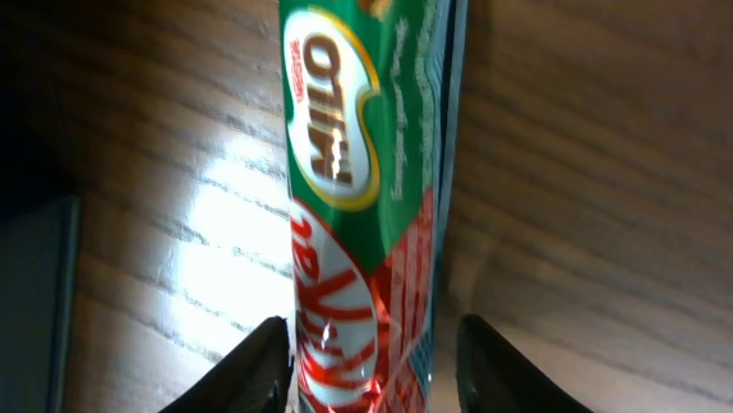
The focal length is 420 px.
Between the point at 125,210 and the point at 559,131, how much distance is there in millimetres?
102

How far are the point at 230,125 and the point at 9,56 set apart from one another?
5.2cm

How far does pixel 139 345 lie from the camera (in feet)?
0.393

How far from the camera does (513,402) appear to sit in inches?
2.41

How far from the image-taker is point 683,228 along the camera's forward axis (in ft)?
0.286

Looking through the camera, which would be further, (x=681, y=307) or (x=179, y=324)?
(x=179, y=324)

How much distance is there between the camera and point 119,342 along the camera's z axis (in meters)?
0.120

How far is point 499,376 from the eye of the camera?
68 mm

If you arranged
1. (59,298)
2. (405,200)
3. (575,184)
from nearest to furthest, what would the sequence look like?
(405,200) < (575,184) < (59,298)

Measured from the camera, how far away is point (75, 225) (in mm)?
104

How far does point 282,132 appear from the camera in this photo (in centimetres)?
9.0

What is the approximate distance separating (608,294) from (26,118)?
142mm

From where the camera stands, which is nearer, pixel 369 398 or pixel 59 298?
pixel 369 398

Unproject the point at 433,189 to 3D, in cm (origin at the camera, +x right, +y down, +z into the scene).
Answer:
(1.1, -0.3, 7.0)

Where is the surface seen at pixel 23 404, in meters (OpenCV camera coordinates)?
(-0.093, 0.054, 0.114)

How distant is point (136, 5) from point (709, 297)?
0.139 meters

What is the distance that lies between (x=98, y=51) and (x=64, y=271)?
0.190 feet

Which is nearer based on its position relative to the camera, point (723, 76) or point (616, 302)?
point (723, 76)

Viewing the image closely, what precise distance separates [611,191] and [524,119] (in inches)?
0.96

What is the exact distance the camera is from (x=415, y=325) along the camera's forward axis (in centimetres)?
7.9

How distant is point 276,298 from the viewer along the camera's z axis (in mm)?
107

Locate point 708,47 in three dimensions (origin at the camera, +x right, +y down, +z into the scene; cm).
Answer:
(6.2, -2.9, 7.4)

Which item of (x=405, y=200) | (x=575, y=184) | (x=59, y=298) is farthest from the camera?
(x=59, y=298)
